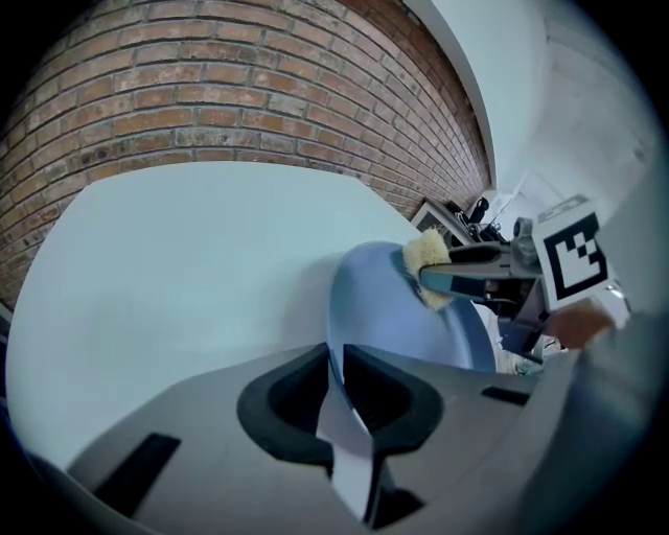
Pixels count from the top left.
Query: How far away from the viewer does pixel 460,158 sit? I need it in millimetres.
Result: About 893 mm.
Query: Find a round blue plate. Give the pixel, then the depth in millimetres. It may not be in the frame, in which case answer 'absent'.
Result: 382,313, 161 mm
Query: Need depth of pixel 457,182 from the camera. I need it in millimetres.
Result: About 1167 mm.
